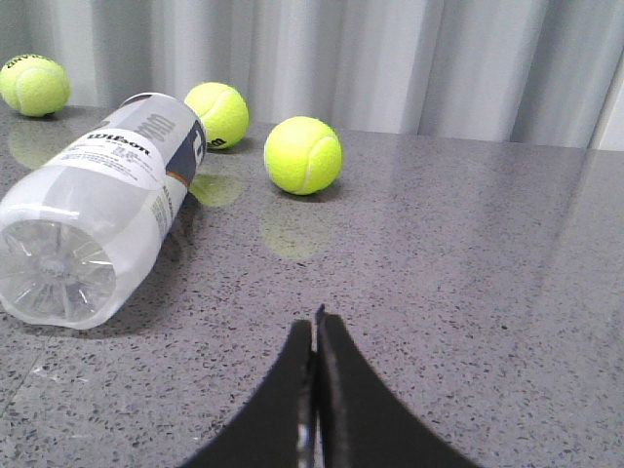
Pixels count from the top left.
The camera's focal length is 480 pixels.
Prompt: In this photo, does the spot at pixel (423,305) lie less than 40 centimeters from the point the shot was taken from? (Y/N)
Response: Y

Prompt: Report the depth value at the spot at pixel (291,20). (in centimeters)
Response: 58.9 centimeters

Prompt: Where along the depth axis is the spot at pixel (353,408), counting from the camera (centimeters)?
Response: 7.5 centimeters

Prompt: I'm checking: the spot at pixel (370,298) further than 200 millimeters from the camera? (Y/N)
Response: Y

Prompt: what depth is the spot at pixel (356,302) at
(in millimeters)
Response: 281 millimeters

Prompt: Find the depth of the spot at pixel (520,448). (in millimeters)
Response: 201 millimeters

